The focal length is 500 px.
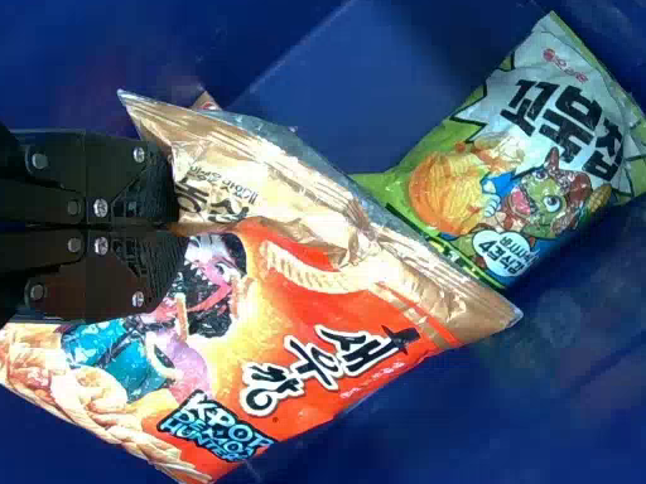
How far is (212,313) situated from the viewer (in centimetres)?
17.9

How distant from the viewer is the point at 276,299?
174 mm

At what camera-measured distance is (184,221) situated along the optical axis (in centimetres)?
15.4

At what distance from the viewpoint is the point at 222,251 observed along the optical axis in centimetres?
17.2

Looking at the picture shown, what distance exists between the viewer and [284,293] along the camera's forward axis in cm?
17.3

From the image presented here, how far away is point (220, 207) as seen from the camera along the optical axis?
0.151 metres

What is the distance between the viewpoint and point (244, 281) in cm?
17.4
